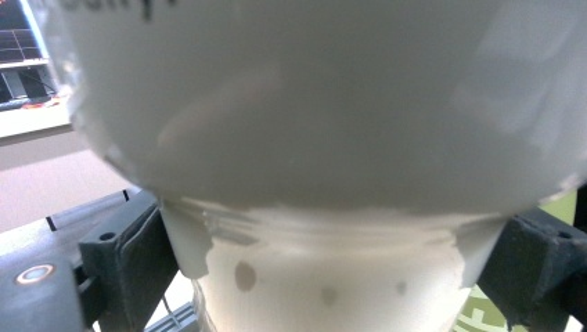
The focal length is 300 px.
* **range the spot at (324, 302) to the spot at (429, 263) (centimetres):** 2
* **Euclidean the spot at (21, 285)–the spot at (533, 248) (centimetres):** 11
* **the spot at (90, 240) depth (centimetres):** 6
